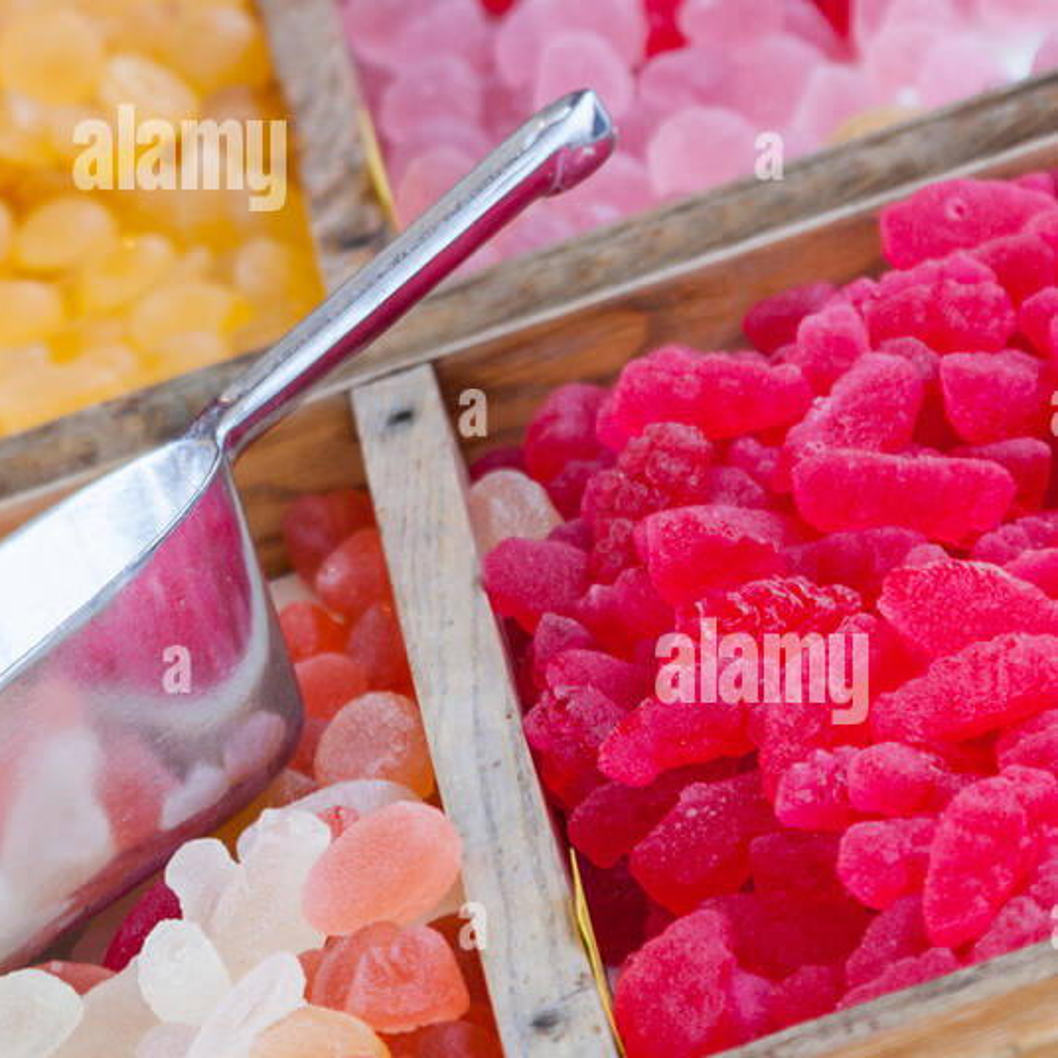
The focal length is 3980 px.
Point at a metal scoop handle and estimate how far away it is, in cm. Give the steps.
Location: (419, 259)
Endpoints: (210, 435), (601, 107)
Span in the image = √((601 - 210)² + (435 - 107)²) = 510 px
True span ≈ 8.3 cm
Depth = focal length × true span / span in the image = 3980 × 8.3 / 510 = 64.8 cm
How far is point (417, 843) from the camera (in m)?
0.589
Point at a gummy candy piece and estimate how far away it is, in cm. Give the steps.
Location: (901, 494)
Endpoints: (792, 482), (1013, 502)
Span in the image = √((1013 - 792)² + (502 - 482)²) = 222 px
True span ≈ 3.4 cm
Depth = focal length × true span / span in the image = 3980 × 3.4 / 222 = 61.0 cm
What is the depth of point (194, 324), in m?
0.736
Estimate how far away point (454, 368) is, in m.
0.685
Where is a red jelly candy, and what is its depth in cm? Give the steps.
Location: (701, 393)
Endpoints: (606, 399), (806, 389)
Span in the image = √((806 - 606)² + (399 - 389)²) = 200 px
True span ≈ 3.2 cm
Depth = focal length × true span / span in the image = 3980 × 3.2 / 200 = 63.7 cm
